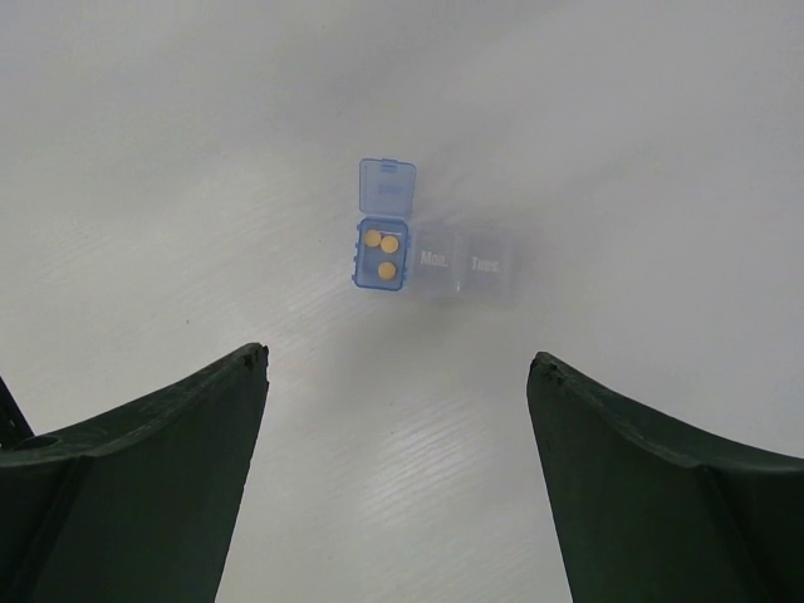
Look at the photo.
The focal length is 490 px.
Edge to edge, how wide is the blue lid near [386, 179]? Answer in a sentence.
It's about 28 millimeters across.
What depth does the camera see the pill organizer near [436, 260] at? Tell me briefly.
Depth: 270 millimeters.
